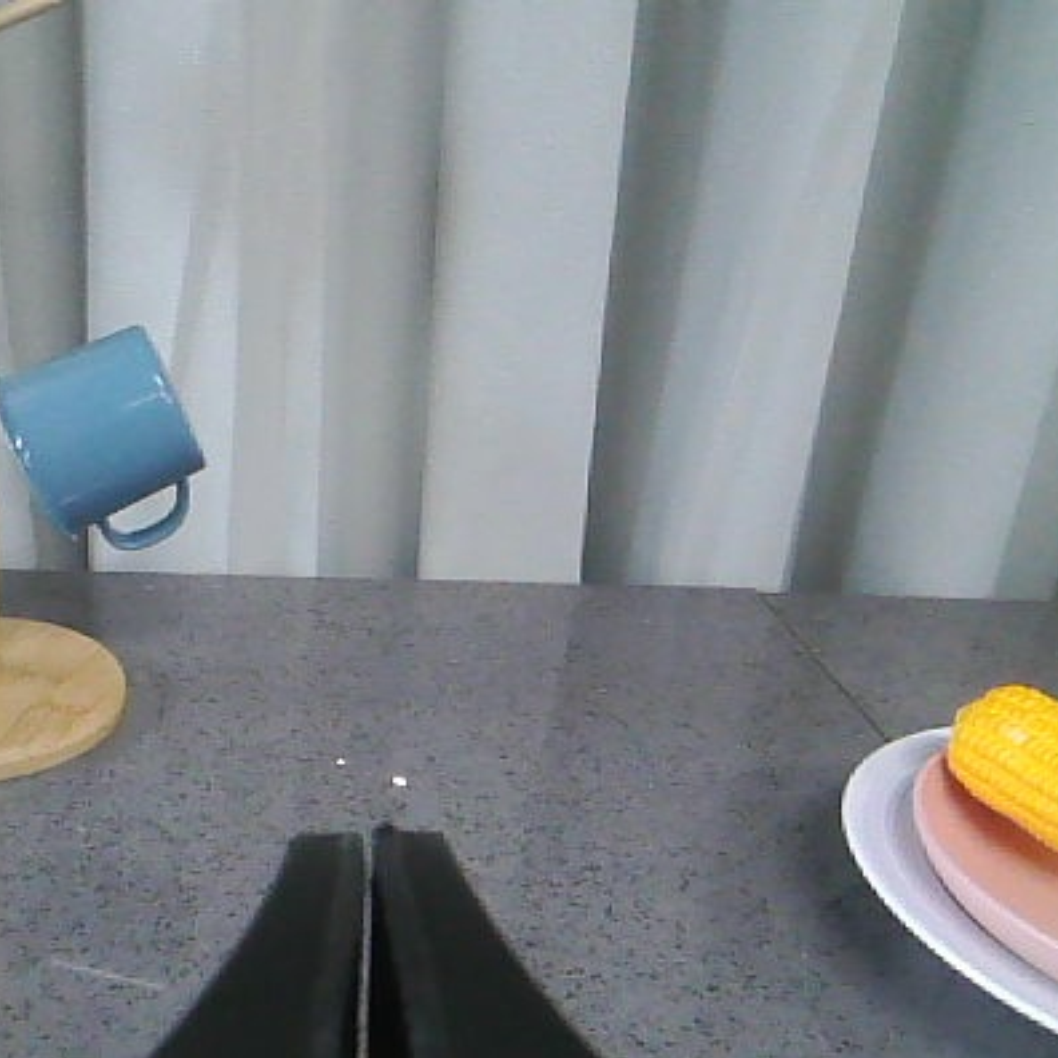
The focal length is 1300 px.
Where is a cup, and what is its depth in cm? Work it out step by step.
Location: (94, 420)
Edge pixels: (31, 479), (182, 411)
Span in pixels = sqrt((182 - 31)^2 + (479 - 411)^2) = 166 px
Actual span ≈ 6.5 cm
Depth = focal length * actual span / span in pixels = 1300 * 6.5 / 166 = 50.9 cm
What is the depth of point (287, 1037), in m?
0.08
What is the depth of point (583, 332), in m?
0.69
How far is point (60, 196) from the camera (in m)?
0.68
